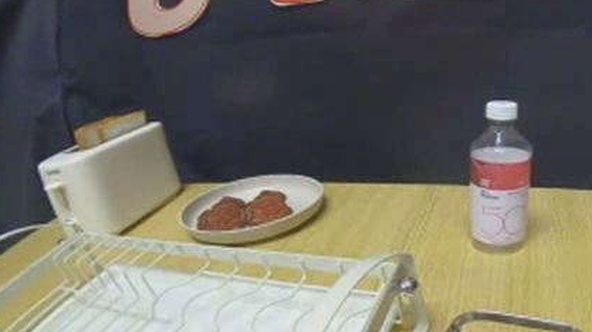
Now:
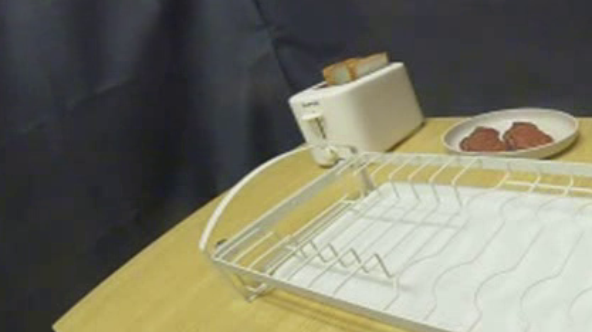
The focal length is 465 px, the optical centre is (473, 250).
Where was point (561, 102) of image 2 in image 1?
[322, 163]
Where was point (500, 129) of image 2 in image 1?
[245, 200]
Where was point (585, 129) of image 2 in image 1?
[335, 197]
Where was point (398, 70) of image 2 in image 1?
[152, 131]
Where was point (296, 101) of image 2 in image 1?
[43, 167]
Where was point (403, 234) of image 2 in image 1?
[114, 327]
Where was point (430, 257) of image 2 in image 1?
out of view
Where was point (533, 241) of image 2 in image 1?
out of view
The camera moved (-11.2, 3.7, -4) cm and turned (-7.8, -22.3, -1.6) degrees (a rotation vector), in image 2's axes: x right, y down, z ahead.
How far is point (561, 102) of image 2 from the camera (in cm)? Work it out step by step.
Same point in image 1: (322, 163)
Lens distortion: too large to triangulate
Depth ≈ 76.4 cm
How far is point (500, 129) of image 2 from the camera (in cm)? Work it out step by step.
Same point in image 1: (245, 200)
Lens distortion: too large to triangulate
Depth ≈ 70.4 cm
